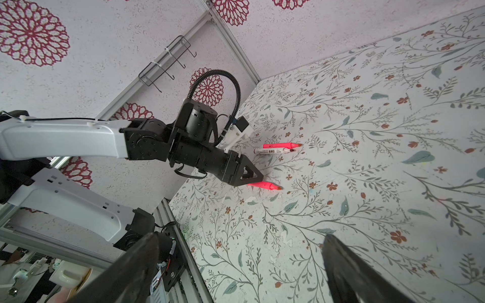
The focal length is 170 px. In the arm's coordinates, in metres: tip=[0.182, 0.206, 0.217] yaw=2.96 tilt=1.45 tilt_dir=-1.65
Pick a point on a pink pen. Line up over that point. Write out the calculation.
Pink pen: at (290, 145)
Where the gripper would land: below the image
Error right in the image: about 0.006 m
Error up in the image: about 0.292 m
Image right, in the arm's axes = (cos(yaw), sin(yaw)) = (cos(2.96), sin(2.96)) = (-0.984, 0.181)
Image up, in the arm's axes = (-sin(yaw), cos(yaw)) = (-0.181, -0.984)
Move = error right * image right + error up * image up = 0.006 * (-0.984, 0.181) + 0.292 * (-0.181, -0.984) = (-0.059, -0.286) m
Goal = tip + move = (0.182, 0.206) + (-0.059, -0.286) = (0.123, -0.080) m
Distance to move = sqrt((-0.059)^2 + (-0.286)^2) = 0.292 m
Lined up before the move (within 0.02 m)? 0.292 >= 0.02, so no
